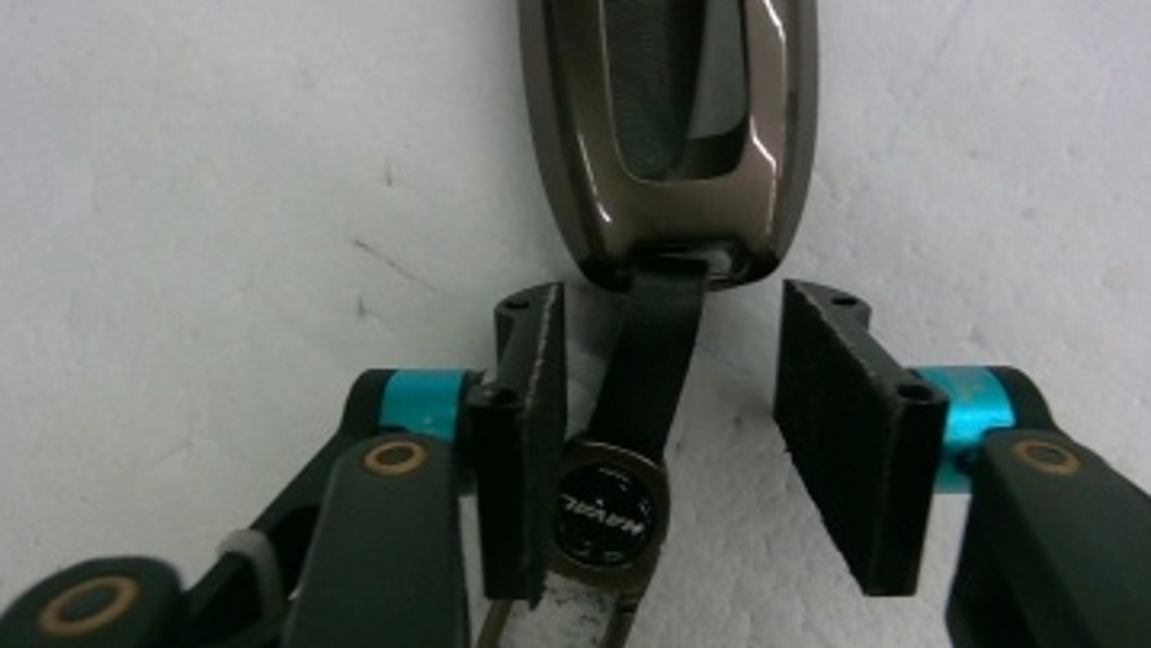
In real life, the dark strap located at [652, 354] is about 2.7 cm long.
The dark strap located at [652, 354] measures 1.1 cm across.
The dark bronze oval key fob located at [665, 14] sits 9.6 cm from the camera.
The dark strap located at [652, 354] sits 9.9 cm from the camera.
